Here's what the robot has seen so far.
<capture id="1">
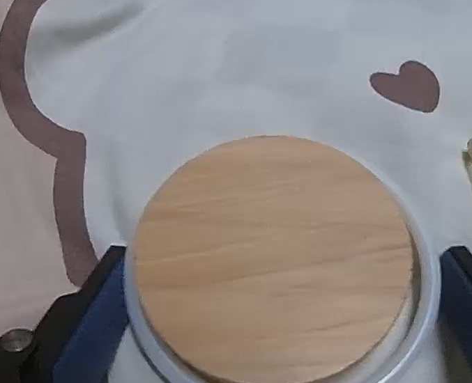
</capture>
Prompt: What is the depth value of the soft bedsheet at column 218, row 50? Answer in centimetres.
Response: roughly 15.2cm

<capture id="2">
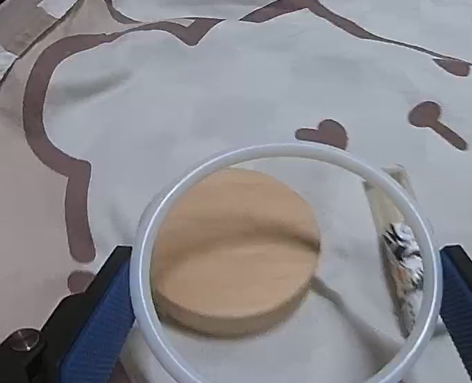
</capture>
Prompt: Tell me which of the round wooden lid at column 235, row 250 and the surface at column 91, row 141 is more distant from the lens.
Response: the surface at column 91, row 141

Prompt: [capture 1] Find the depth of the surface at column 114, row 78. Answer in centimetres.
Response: roughly 14.8cm

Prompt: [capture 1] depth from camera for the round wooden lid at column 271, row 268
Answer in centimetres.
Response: roughly 9.4cm

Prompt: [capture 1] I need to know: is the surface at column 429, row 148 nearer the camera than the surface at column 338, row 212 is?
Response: no

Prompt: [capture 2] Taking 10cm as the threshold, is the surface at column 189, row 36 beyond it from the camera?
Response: yes

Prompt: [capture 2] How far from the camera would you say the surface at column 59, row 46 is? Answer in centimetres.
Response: roughly 21.4cm

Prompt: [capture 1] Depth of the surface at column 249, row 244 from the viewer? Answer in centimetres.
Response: roughly 9.7cm

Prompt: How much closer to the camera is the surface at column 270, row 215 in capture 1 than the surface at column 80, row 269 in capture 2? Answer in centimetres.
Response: 5.5cm

